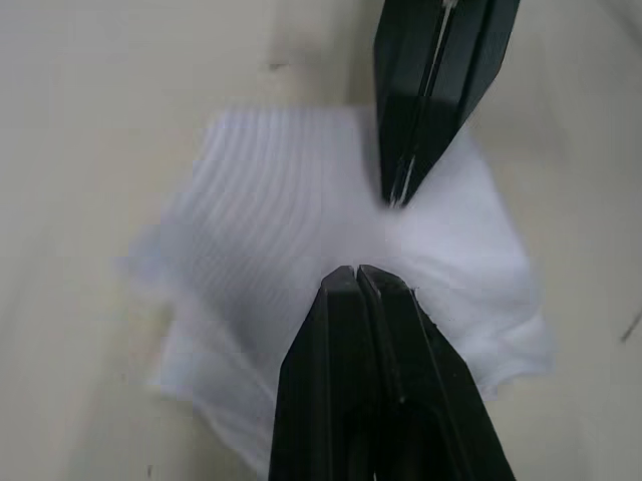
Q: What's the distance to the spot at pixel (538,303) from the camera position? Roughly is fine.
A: Roughly 108 millimeters.
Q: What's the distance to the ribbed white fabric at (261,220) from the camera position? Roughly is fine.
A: Roughly 109 millimeters.
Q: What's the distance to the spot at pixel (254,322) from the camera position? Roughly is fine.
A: Roughly 91 millimeters.
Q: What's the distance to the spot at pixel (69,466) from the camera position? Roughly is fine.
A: Roughly 99 millimeters.
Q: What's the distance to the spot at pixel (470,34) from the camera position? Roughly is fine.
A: Roughly 99 millimeters.
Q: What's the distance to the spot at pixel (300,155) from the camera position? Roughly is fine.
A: Roughly 127 millimeters.
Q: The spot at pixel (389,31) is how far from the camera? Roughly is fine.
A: Estimated at 103 millimeters.
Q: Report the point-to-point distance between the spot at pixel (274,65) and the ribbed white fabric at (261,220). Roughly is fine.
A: The distance is about 80 millimeters.
